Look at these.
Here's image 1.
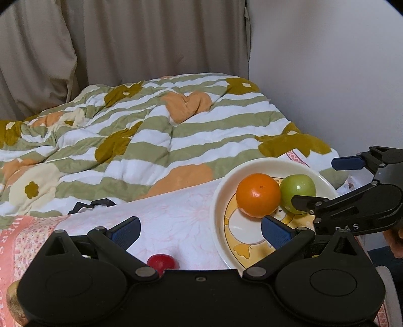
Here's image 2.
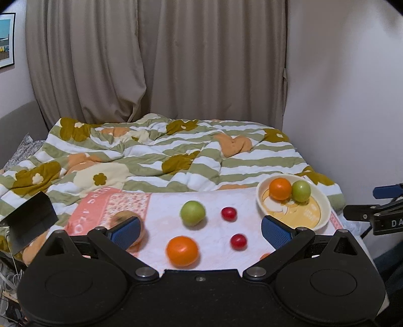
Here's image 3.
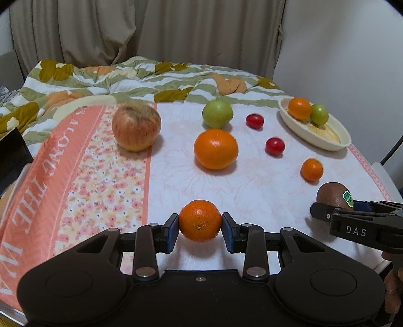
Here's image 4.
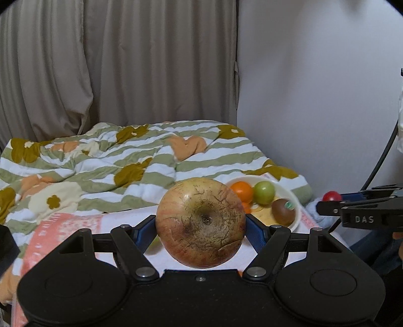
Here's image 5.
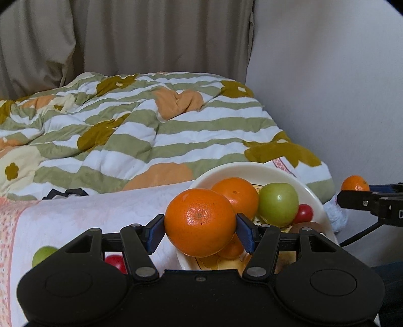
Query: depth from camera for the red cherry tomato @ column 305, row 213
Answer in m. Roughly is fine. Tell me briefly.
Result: I'd say 0.21 metres.
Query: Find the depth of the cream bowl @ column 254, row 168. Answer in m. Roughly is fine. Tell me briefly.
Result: Depth: 0.26 metres.
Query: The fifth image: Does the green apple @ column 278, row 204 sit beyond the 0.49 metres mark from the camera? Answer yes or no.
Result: no
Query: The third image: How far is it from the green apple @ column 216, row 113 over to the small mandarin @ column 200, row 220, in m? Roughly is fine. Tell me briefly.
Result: It comes to 0.21 metres.
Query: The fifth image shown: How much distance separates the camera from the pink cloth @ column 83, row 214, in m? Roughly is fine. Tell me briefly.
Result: Close to 0.22 metres.
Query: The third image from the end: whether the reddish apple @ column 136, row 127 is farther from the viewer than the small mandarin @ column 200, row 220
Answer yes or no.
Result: yes
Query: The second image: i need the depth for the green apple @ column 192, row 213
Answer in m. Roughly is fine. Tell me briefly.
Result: Its depth is about 0.37 metres.
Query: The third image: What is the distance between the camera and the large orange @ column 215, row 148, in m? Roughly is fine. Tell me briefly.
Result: About 0.23 metres from the camera.
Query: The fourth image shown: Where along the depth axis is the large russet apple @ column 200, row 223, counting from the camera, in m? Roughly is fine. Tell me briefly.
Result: Looks like 0.12 metres.
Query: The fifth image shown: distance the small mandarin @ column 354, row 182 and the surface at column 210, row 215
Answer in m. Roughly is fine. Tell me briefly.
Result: Somewhere around 0.15 metres.
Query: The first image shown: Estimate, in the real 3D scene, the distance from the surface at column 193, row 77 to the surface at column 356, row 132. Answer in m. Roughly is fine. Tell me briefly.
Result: It's about 0.92 metres.
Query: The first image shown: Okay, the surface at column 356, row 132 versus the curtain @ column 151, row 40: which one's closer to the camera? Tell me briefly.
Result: The surface at column 356, row 132.
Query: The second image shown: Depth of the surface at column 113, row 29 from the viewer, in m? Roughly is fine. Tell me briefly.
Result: Close to 0.92 metres.
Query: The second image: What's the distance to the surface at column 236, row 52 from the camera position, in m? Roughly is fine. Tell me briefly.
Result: Around 1.19 metres.
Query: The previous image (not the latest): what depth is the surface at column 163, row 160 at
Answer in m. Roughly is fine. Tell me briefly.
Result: Around 0.85 metres.
